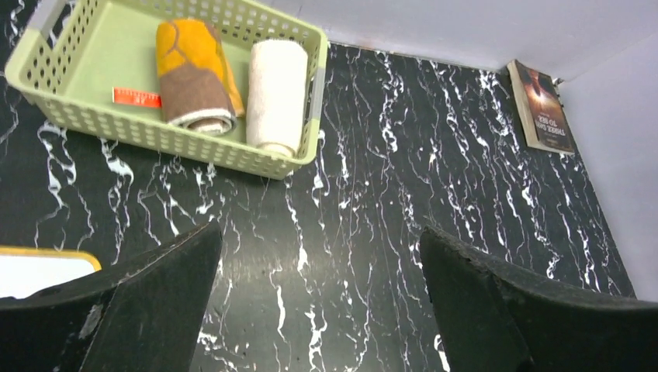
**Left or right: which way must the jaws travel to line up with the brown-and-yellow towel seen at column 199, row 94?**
left

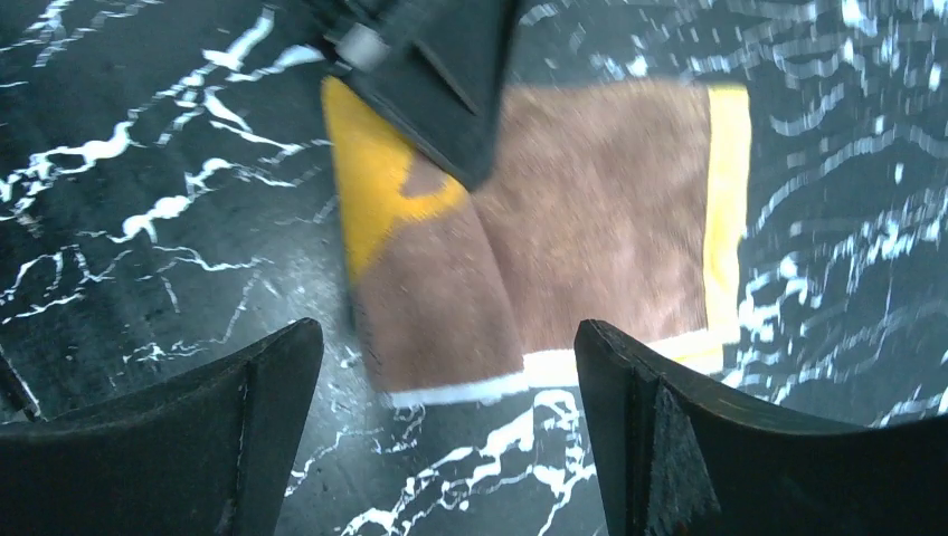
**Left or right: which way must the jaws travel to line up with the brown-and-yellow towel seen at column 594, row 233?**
right

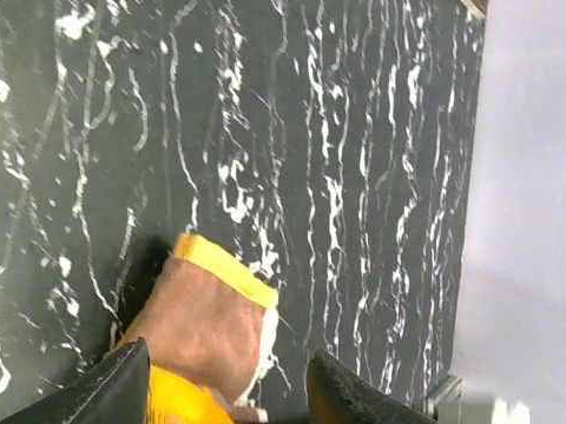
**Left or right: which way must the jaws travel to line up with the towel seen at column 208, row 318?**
left

